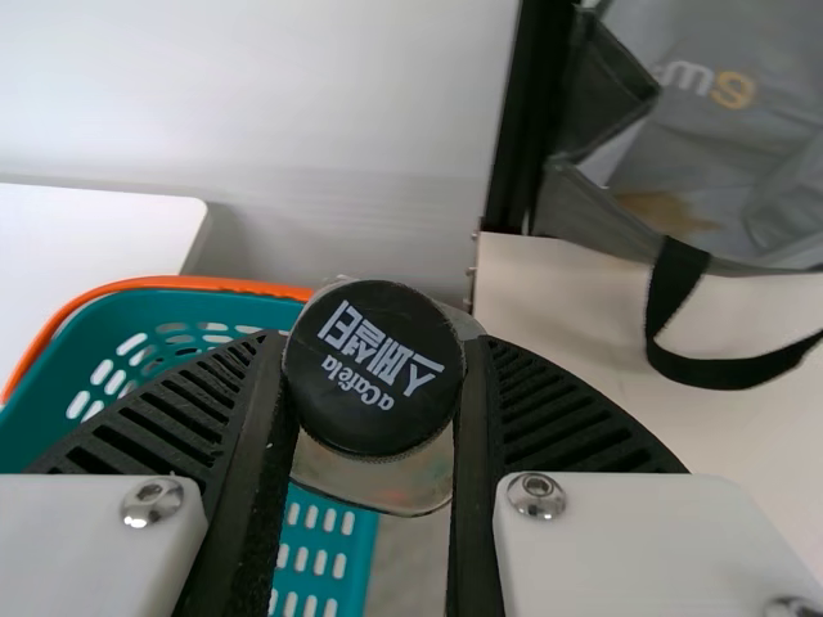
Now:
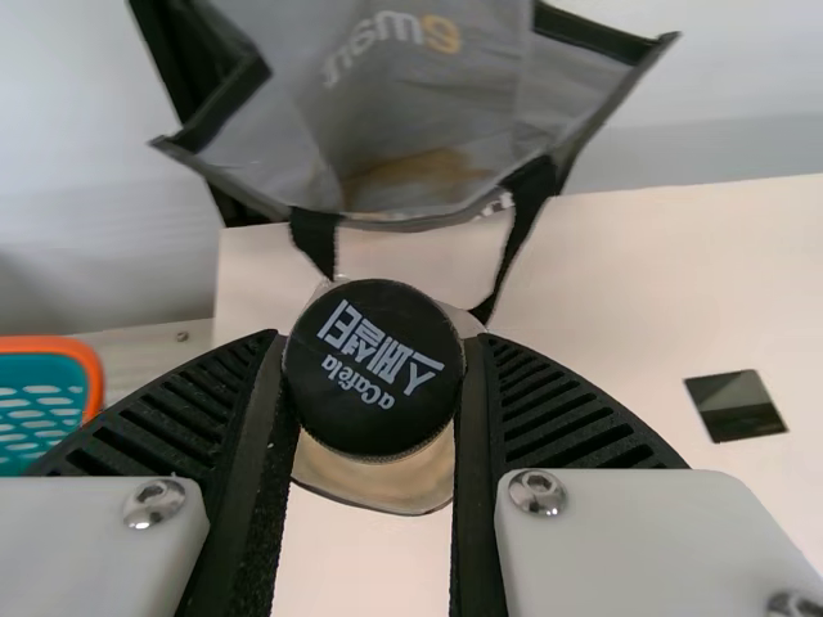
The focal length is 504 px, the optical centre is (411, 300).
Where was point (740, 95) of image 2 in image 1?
out of view
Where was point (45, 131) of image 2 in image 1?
[320, 114]
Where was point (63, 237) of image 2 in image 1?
[290, 205]
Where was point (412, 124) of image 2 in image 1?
[649, 165]
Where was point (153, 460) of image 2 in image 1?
on the gripper
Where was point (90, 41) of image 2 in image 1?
[393, 46]
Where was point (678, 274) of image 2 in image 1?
out of view
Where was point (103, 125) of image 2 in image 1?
[369, 117]
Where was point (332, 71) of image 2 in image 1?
hidden
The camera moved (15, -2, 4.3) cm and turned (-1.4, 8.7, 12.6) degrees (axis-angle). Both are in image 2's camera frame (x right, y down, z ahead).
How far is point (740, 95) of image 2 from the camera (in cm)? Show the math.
Match in image 1: out of view, so can't triangulate
Depth ≈ 67.3 cm
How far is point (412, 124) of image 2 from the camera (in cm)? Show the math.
Match in image 1: (649, 165)
Lens distortion: small
Corrected for the turn = (649, 165) rotated by (1.4, -8.7, -12.6) degrees = (529, 121)
Parallax in x = 529 - 412 = 117 px
Pixels from centre = 529 - 411 = 118 px
Depth = (focal length * move right - pixels from centre * move ahead) / parallax = (504 * 15 - 118 * 4.3) / 117 = (7560 - 507.4) / 117 = 7052.6 / 117 = 60.3 cm
